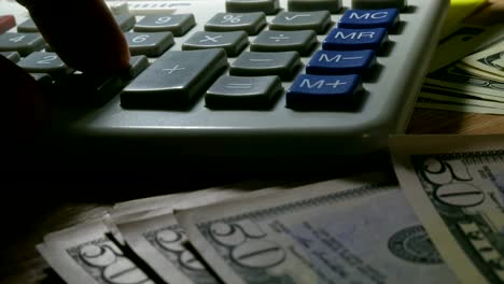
A string stretched from the number key seen at (166, 24) to the mr button seen at (355, 39) would measure 50 mm.
The straight-line distance between the blue memory button seen at (323, 91) and the calculator button seen at (175, 80) is 32 mm.
The spot at (457, 11) and the spot at (424, 37) are 66 mm apart.
Comparing the number key seen at (166, 24) with the blue memory button seen at (323, 91), the nearer to the camera is the blue memory button.
Judging by eye, the calculator button seen at (175, 80) is 248 mm from the camera.
In camera coordinates, the mr button seen at (355, 39) has a depth of 264 mm.
In camera coordinates, the spot at (250, 200) has a depth of 222 mm.
